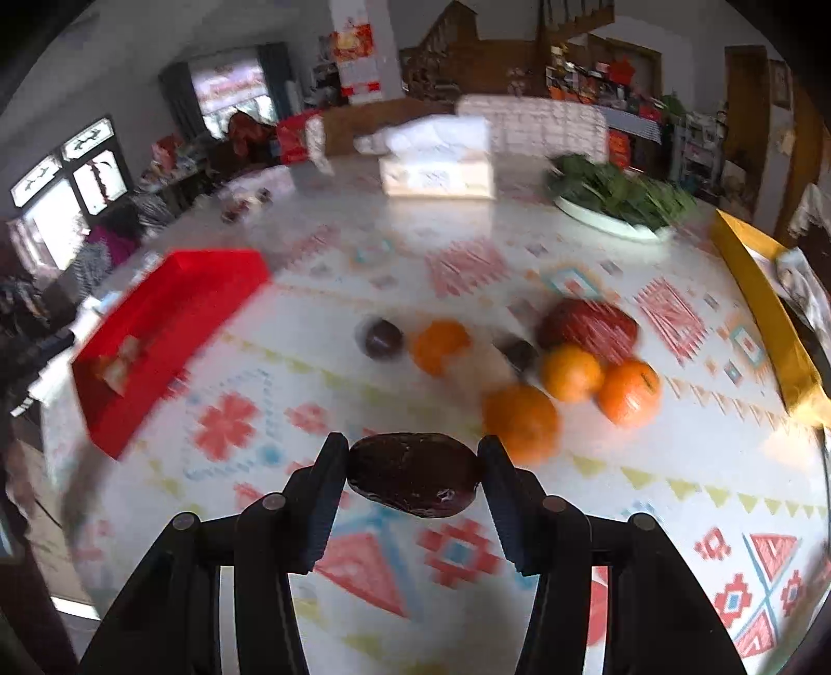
After rotating the frame by 180°, which direction from the dark plum, right or left, would you look to find the large red fruit seen at (x=590, y=329)? Format: JSON Answer: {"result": "left"}
If you traced a finger across the picture starting from its left side, would it hit the dark brown oblong fruit seen at (x=413, y=475) after the large red fruit seen at (x=590, y=329)? Format: JSON Answer: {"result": "no"}
Suppose a depth-based mist overlay is applied to the picture. Which of the large red fruit seen at (x=590, y=329) or the dark plum would be hidden more by the mist? Format: JSON Answer: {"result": "the dark plum"}
